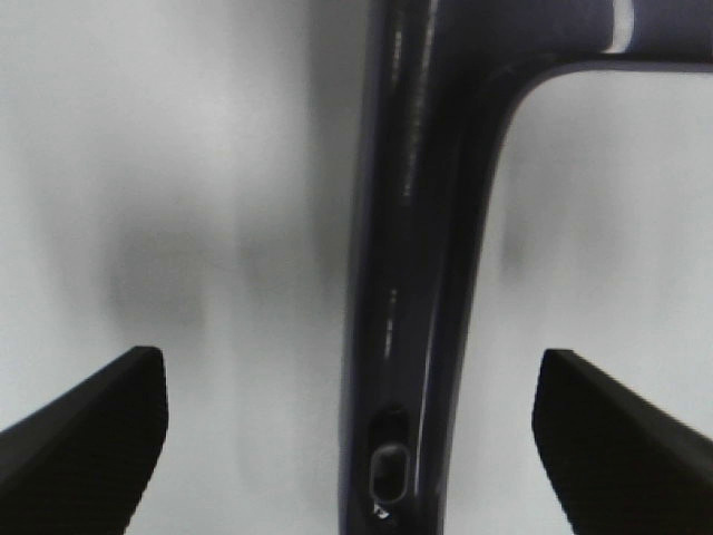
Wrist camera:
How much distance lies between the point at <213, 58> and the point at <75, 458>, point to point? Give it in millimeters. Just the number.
95

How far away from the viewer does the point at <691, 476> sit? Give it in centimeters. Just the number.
7.4

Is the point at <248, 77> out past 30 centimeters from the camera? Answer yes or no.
no

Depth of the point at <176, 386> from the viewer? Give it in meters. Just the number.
0.170

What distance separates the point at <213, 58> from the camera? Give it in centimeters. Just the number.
13.7

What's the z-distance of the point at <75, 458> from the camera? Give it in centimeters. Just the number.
8.2

